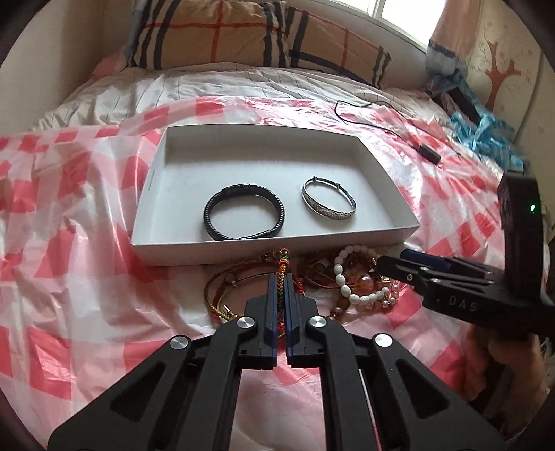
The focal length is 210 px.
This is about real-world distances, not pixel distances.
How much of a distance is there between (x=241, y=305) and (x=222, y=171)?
159 mm

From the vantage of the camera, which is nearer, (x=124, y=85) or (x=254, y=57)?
(x=124, y=85)

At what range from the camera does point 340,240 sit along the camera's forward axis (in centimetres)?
18.4

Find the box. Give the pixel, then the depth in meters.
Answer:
(395, 230), 0.199 meters

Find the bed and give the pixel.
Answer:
(86, 277)

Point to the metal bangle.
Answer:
(329, 206)

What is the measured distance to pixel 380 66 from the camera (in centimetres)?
77.7

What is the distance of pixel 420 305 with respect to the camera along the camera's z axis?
0.172 meters

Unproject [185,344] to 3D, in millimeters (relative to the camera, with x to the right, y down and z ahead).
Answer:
(-33, 43, 64)

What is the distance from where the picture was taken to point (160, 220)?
0.189m

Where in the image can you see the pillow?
[242,31]

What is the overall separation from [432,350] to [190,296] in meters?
0.217

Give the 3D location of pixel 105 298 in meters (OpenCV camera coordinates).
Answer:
(-0.136, 0.058, 0.124)

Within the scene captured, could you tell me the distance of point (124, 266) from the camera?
141mm

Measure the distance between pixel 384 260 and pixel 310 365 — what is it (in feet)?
0.433

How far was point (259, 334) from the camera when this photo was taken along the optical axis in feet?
0.243

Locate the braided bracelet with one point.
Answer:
(244,216)

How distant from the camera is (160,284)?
0.152 meters

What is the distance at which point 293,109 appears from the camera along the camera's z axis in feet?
1.432

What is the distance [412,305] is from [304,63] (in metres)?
0.937

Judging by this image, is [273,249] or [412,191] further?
[412,191]

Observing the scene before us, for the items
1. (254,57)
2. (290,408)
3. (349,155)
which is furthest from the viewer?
(254,57)
